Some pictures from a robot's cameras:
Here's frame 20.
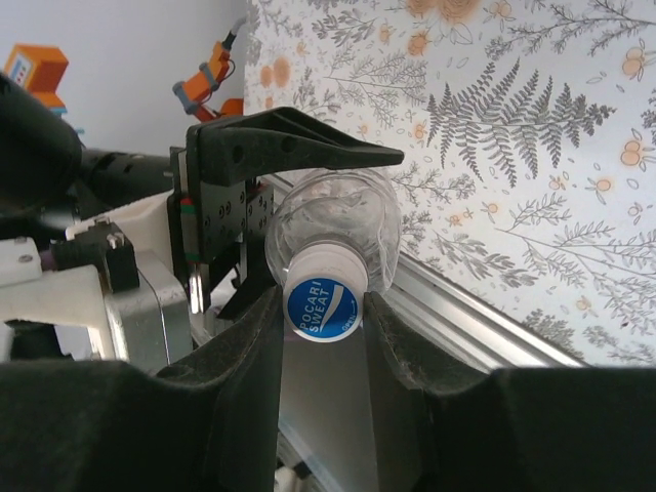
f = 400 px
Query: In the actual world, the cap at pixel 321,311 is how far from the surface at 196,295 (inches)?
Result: It comes to 3.3 in.
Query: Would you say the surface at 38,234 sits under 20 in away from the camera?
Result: yes
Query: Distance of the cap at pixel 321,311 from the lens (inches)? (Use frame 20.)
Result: Around 5.3 in.
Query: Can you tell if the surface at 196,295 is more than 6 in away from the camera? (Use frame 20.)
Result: yes
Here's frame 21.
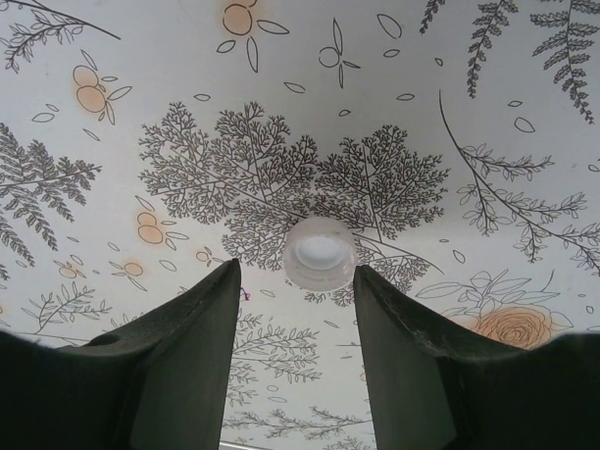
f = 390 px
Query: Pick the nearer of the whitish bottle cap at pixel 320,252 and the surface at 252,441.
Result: That would be the whitish bottle cap at pixel 320,252.
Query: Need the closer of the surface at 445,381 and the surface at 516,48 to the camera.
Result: The surface at 445,381, I think.
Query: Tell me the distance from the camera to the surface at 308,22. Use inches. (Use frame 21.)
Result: The surface at 308,22 sits about 4.8 in away.
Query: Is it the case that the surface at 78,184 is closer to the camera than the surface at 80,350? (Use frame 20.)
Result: yes
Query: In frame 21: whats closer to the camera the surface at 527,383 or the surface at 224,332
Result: Closer: the surface at 527,383
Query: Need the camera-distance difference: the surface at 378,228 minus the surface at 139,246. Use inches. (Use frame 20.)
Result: by 0.9 in
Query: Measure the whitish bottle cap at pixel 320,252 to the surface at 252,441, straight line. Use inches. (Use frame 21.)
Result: About 6.7 in apart.
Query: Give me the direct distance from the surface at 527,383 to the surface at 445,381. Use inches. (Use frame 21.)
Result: About 0.6 in, straight-line.
